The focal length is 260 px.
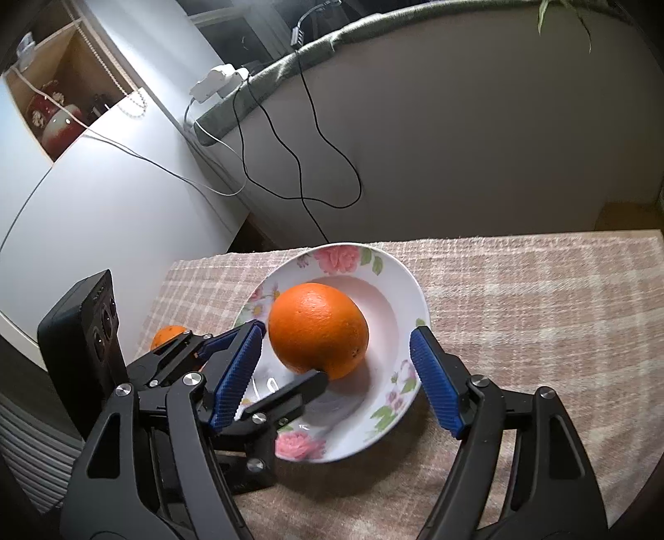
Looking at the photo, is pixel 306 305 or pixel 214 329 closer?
pixel 306 305

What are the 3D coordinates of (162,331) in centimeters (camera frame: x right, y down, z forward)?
(-20.8, 8.4, 25.2)

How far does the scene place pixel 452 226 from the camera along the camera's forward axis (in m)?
0.557

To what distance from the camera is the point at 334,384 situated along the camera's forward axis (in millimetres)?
178

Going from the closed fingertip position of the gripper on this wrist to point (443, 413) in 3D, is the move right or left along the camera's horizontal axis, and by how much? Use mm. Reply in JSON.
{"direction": "right", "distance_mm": 37}

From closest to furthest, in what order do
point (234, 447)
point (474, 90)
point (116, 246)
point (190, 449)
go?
point (190, 449), point (234, 447), point (474, 90), point (116, 246)

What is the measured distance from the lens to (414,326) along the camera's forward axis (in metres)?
0.154

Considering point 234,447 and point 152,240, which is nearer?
point 234,447

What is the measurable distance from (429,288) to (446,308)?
23 millimetres

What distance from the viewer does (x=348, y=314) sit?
149mm

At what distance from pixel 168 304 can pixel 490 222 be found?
2.277 ft

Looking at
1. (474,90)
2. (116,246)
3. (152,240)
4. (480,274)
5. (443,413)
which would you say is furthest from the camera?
(152,240)

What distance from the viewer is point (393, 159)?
0.462m

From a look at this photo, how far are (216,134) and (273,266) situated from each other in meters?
0.406

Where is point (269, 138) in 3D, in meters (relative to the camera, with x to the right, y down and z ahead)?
(-0.132, -0.257, 0.474)

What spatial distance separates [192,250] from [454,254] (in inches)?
23.40

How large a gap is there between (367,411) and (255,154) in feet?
1.796

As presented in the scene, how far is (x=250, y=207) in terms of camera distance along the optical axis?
28.05 inches

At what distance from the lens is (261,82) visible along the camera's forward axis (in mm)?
378

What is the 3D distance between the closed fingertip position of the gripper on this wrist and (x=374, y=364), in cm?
6.2

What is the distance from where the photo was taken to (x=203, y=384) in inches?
2.77

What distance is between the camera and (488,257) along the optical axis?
0.181m

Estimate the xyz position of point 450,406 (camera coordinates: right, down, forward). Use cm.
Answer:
(3.8, 4.7, 6.8)

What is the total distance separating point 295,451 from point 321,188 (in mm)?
527

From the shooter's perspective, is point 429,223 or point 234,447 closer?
point 234,447

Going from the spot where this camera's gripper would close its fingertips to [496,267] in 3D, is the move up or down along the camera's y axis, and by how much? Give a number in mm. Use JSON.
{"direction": "up", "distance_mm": 33}

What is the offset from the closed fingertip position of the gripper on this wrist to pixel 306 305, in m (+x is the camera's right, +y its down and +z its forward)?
(-0.017, -0.011, 0.020)
